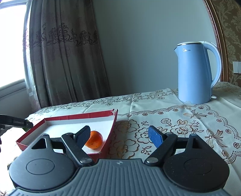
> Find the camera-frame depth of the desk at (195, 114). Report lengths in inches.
11.3
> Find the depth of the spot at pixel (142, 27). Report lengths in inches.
37.7
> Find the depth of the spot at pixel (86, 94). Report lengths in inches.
44.1
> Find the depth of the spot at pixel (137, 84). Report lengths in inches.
46.7
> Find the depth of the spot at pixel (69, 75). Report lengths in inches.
37.3
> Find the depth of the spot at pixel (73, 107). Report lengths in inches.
22.9
